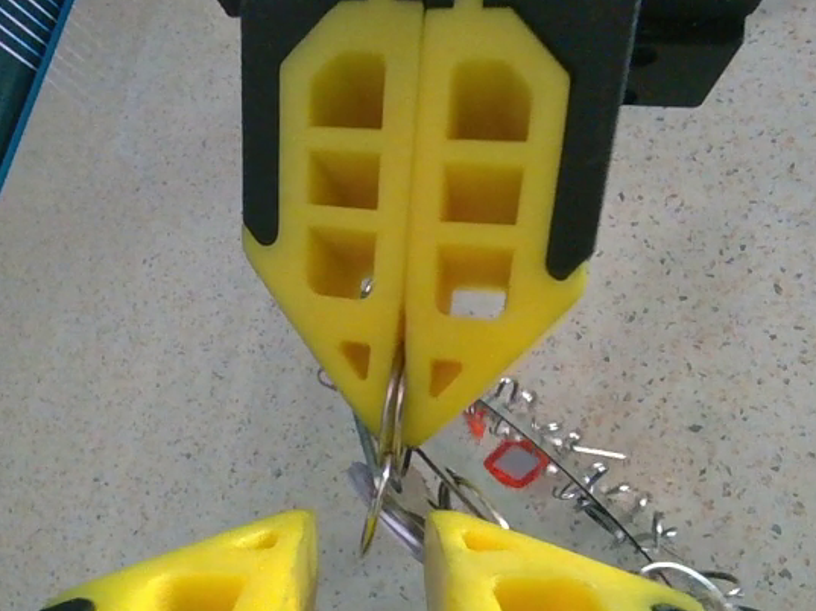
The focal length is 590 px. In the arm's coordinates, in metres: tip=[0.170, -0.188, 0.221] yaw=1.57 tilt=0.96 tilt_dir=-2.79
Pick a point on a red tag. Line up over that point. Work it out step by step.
Red tag: pixel (518, 461)
Where the gripper would land: (578, 565)
Offset right in the image ≈ -0.022 m
Offset up in the image ≈ 0.047 m
Image right, in the arm's axes = (cos(yaw), sin(yaw)) = (cos(1.57), sin(1.57)) = (0.001, 1.000)
Image up, in the arm's axes = (-sin(yaw), cos(yaw)) = (-1.000, 0.001)
Move = offset right × image right + offset up × image up = -0.022 × (0.001, 1.000) + 0.047 × (-1.000, 0.001) = (-0.047, -0.022) m
Goal = tip + move = (0.170, -0.188) + (-0.047, -0.022) = (0.123, -0.210) m
Length of the move = √((-0.047)² + (-0.022)²) = 0.052 m
Lined up before moving (within 0.02 m)? 0.052 ≥ 0.02, so no
